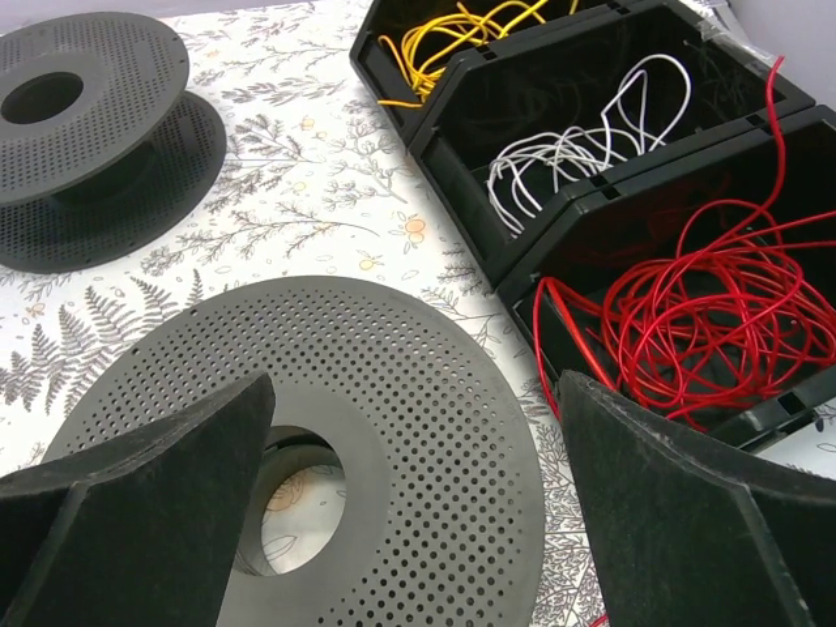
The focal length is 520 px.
1. What distance lies between the spool at column 111, row 153 and the tips of the gripper? Reply in plain English.
Close to 264 mm.
